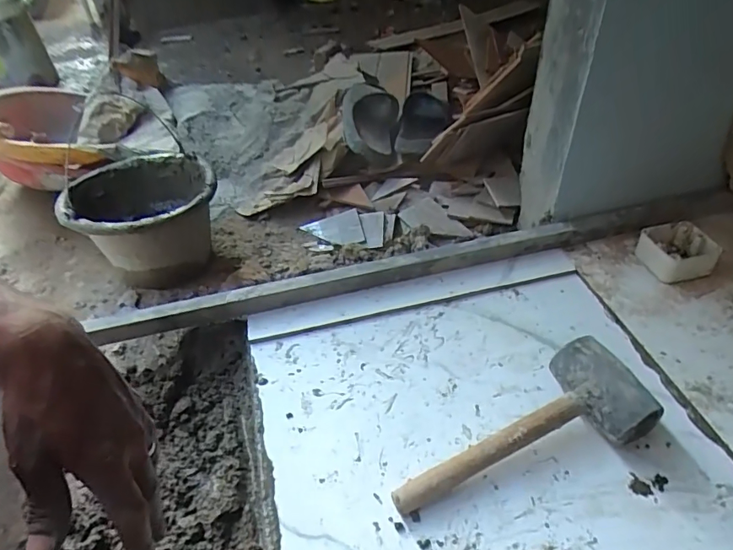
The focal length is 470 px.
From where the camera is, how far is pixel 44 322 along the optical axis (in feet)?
0.943

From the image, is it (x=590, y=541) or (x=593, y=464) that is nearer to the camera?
(x=590, y=541)

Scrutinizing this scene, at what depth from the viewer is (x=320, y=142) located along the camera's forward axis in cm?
103.7

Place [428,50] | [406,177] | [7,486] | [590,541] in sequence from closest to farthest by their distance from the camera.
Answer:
[590,541] < [7,486] < [406,177] < [428,50]

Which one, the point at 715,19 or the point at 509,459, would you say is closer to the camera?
the point at 509,459

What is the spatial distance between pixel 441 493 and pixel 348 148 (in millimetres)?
722

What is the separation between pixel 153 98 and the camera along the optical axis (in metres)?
1.338

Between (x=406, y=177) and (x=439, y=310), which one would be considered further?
(x=406, y=177)

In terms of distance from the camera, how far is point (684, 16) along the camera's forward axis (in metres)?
0.615

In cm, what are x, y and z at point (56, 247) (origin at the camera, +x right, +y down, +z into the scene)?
(-62.9, -5.6, 95.8)

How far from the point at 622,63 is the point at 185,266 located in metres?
0.733

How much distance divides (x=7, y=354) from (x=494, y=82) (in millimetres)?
889

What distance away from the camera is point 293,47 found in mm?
1654

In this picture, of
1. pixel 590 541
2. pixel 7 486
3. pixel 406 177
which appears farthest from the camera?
pixel 406 177

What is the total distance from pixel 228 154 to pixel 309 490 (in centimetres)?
86.4

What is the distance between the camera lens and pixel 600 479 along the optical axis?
1.647ft

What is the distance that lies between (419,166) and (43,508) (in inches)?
34.14

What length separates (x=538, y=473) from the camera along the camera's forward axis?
512mm

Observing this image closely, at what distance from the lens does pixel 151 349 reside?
29.35 inches

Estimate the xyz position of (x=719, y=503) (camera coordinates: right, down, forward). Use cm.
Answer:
(35.7, 23.0, 47.7)

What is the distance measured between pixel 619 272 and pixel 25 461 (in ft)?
2.435

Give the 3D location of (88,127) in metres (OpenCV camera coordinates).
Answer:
(-0.701, -0.371, 1.189)

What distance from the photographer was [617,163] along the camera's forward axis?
2.394 ft
